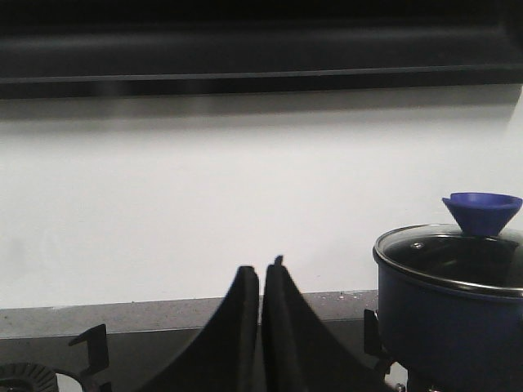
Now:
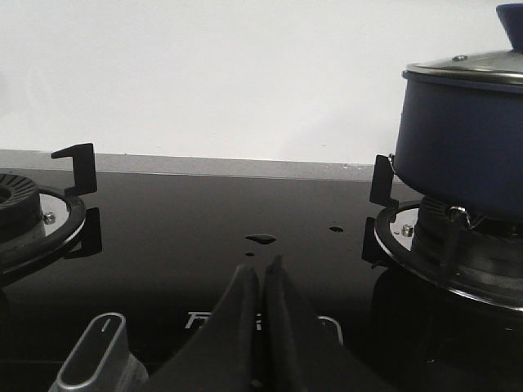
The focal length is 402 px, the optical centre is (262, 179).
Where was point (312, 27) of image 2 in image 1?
[295, 175]
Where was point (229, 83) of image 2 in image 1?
[225, 229]
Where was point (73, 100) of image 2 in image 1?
[84, 257]
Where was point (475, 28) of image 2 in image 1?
[440, 164]
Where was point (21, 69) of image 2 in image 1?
[37, 235]
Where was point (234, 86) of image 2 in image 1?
[230, 231]
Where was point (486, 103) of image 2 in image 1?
[442, 303]
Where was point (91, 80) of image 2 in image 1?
[101, 239]
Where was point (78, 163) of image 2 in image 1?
[92, 345]
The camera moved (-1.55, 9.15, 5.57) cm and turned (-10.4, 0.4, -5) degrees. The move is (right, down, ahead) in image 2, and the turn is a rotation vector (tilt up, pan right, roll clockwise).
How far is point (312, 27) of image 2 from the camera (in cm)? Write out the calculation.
Match in image 1: (295, 175)
Lens distortion: small
With the camera's turn undone = (295, 175) rotated by (10.4, -0.4, 5) degrees = (296, 104)
Parallax in y = 104 - 27 = 77 px
Pixels from centre = 104 - 179 = -75 px
Depth = (focal length · move down - pixels from centre · move ahead) / parallax = (402 · 9.15 - (-75) · 5.57) / 77 = (3678.3 - (-417.75)) / 77 = 4096.05 / 77 = 53.2 cm
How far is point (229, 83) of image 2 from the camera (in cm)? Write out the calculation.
Match in image 1: (225, 229)
Lens distortion: small
With the camera's turn undone = (225, 229) rotated by (10.4, -0.4, 5) degrees = (221, 152)
Parallax in y = 152 - 83 = 69 px
Pixels from centre = 152 - 179 = -27 px
Depth = (focal length · move down - pixels from centre · move ahead) / parallax = (402 · 9.15 - (-27) · 5.57) / 69 = (3678.3 - (-150.39)) / 69 = 3828.69 / 69 = 55.5 cm
